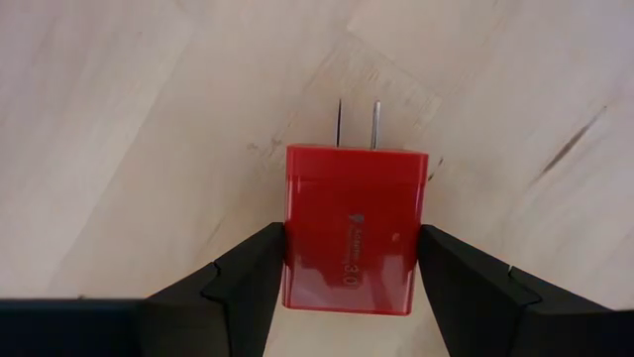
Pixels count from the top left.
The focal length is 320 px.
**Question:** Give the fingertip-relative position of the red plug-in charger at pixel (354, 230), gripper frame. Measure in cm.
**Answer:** right: 0.1 centimeters / up: 0.6 centimeters / back: 0.6 centimeters

